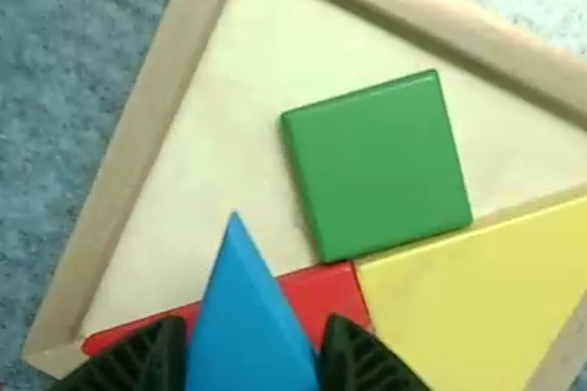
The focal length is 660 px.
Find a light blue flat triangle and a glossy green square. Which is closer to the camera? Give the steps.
Light blue flat triangle: pixel (239, 317), depth: about 11.1 cm
Glossy green square: pixel (375, 164), depth: about 14.2 cm
Compare the depths: 11.1 < 14.2
Answer: light blue flat triangle
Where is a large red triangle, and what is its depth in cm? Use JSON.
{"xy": [333, 289], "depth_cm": 14.9}
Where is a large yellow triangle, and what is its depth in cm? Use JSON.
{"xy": [496, 302], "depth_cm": 14.9}
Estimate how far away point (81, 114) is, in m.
0.157
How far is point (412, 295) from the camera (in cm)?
15.0
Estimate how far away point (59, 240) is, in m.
0.163
